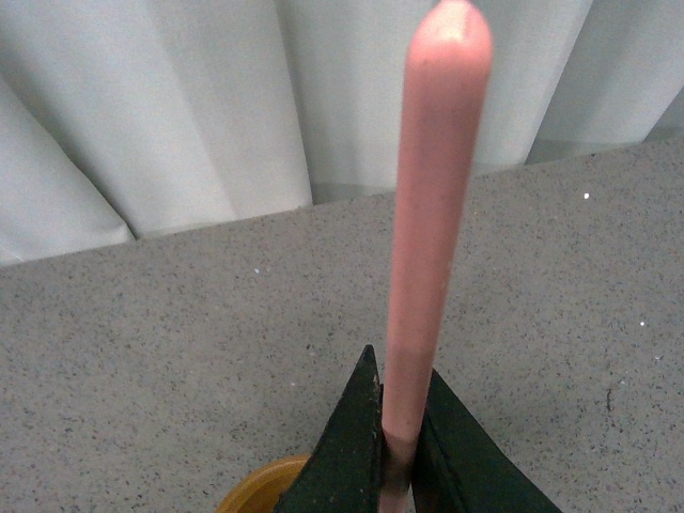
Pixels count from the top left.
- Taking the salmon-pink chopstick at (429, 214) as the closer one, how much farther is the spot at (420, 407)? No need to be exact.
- 0.02 m
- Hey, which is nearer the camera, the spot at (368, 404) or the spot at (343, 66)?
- The spot at (368, 404)
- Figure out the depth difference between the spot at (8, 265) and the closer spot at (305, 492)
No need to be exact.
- 0.32 m
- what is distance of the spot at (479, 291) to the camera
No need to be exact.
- 0.34 m
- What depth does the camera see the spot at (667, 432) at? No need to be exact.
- 0.28 m
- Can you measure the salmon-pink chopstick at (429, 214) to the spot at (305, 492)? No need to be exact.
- 0.04 m
